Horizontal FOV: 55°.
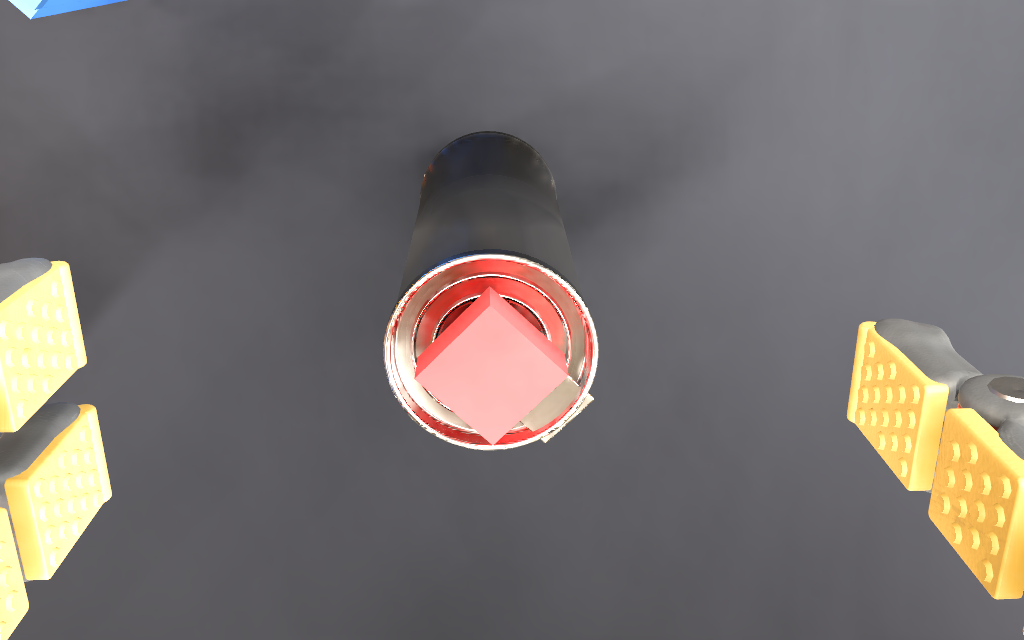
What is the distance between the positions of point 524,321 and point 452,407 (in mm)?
21

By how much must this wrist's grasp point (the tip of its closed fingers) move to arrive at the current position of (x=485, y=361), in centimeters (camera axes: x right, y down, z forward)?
(0.2, -0.2, 1.1)

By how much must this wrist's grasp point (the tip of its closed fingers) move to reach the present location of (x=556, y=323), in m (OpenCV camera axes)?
(0.015, -0.009, 0.023)

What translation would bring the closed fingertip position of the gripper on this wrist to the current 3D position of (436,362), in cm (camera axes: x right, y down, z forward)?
(-0.7, -0.2, 1.0)

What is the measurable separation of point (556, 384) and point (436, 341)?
24mm

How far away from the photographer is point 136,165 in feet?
0.964

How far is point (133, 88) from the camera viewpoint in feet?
0.937

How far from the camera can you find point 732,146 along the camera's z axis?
0.297 meters

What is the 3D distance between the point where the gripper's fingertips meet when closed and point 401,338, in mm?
28

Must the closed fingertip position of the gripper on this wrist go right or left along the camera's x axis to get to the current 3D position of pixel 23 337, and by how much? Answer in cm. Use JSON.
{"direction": "left", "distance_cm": 6.5}

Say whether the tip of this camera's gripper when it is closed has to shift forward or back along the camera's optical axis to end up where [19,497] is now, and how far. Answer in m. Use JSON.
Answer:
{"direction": "back", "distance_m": 0.022}

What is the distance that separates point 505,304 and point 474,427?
0.024 m

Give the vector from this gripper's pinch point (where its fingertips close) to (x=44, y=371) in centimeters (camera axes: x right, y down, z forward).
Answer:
(-6.6, -0.2, -1.8)

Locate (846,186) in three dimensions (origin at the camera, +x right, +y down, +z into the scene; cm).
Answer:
(10.3, -4.1, 30.2)

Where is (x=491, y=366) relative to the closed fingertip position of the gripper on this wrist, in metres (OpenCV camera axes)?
(0.003, -0.001, 0.011)

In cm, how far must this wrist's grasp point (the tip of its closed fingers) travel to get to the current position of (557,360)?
2.0

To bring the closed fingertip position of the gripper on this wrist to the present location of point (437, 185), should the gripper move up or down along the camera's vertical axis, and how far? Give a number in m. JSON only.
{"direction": "up", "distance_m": 0.045}

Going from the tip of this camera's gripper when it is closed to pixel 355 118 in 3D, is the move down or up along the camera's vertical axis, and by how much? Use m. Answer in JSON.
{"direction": "up", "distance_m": 0.069}

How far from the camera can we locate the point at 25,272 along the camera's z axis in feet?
0.493

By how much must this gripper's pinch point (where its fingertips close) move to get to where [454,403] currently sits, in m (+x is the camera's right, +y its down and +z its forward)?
(-0.004, 0.006, 0.014)
